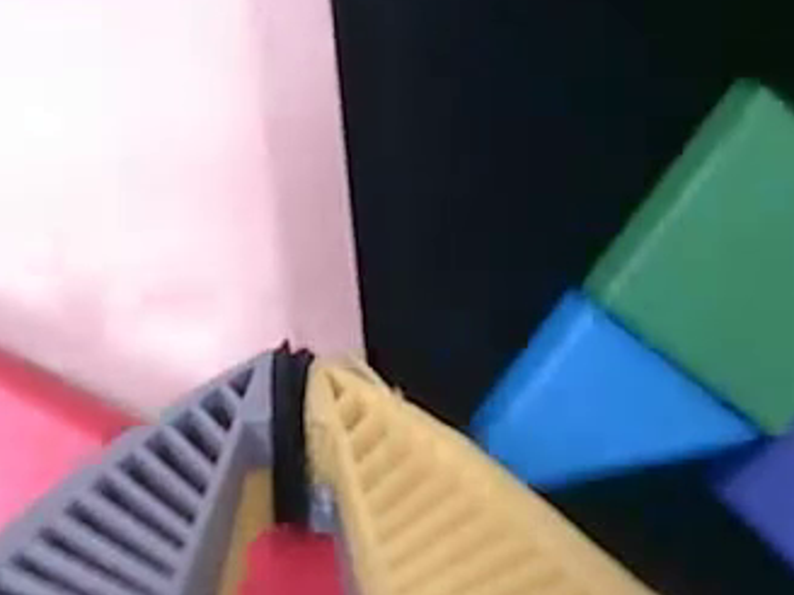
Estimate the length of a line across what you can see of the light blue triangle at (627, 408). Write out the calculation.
Real size ≈ 2.2 cm
Edge pixels: (569, 484), (667, 358)
Size in the image = √((667 - 569)² + (484 - 358)²) = 160 px
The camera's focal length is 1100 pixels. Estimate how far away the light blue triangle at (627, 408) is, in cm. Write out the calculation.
Distance from the camera = focal length × real size / size in the image = 1100 × 2.2 / 160 = 15.1 cm
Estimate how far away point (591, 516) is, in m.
0.160
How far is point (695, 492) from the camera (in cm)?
16.2
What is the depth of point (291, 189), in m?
0.136
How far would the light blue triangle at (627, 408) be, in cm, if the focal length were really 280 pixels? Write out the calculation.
Distance from the camera = focal length × real size / size in the image = 280 × 2.2 / 160 = 3.9 cm
